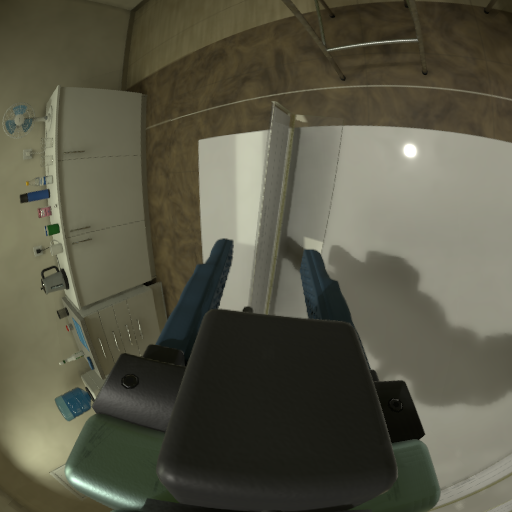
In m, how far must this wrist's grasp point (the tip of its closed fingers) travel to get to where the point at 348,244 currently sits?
0.079

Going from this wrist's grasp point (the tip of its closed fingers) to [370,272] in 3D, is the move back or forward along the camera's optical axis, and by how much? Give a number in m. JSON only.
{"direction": "forward", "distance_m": 0.032}

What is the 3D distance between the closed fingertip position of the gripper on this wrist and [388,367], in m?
0.163

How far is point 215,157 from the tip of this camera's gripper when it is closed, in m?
0.150

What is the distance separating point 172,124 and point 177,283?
130.2 centimetres

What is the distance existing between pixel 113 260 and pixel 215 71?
1.614 m

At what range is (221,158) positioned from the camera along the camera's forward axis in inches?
10.14

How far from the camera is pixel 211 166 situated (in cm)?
26.8

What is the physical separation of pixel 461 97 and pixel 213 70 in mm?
1450

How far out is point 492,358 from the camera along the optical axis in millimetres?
145

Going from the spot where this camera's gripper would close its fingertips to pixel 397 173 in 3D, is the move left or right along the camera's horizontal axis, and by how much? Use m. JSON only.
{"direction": "right", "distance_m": 0.099}

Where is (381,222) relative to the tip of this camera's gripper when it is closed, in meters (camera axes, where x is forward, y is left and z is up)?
(0.016, -0.090, 0.026)

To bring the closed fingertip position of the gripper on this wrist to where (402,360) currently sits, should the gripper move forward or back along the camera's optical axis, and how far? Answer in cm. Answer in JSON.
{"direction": "forward", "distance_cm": 2.9}

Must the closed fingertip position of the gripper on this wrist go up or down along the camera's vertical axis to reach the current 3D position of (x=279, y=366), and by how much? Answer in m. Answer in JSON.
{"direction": "down", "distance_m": 0.018}

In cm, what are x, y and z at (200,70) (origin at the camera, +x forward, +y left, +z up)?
(144.4, 38.4, 128.2)

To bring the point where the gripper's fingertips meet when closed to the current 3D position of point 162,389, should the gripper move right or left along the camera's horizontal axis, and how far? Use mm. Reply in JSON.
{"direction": "left", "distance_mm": 30}

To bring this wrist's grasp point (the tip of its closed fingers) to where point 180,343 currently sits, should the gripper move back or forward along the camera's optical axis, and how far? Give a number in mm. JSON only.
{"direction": "back", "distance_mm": 89}

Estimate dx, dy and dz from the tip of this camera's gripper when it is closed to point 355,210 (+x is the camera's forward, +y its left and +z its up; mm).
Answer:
(26, -72, 36)

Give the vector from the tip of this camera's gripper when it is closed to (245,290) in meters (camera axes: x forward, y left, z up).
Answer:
(0.117, 0.019, -0.038)

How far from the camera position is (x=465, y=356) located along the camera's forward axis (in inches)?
6.33
